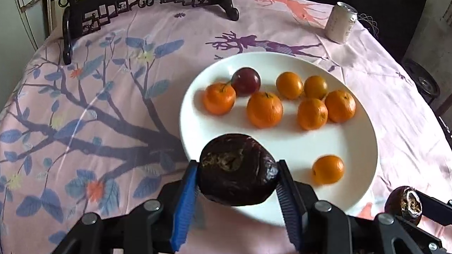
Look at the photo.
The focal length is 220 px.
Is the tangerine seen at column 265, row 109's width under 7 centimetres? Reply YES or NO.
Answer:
YES
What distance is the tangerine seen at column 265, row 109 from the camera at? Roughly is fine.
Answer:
Roughly 25 centimetres.
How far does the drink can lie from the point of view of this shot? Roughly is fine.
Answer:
Somewhere near 42 centimetres.
